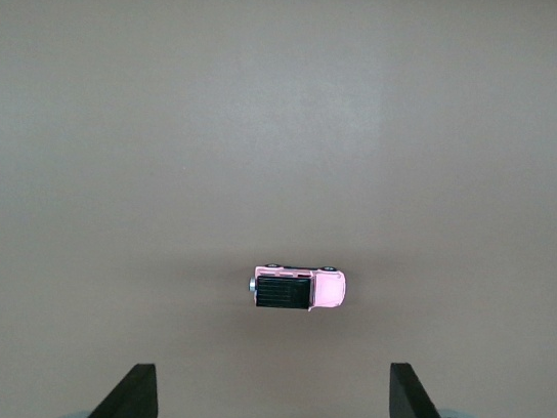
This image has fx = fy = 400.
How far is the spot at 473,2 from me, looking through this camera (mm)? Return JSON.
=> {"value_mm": 528}
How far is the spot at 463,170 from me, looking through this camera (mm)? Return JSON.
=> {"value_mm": 547}
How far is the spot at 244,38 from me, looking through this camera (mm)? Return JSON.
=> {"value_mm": 546}
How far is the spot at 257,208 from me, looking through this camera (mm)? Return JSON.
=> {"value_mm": 564}
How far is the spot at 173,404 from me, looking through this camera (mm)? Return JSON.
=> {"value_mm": 592}
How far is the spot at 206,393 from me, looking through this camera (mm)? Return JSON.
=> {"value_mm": 589}
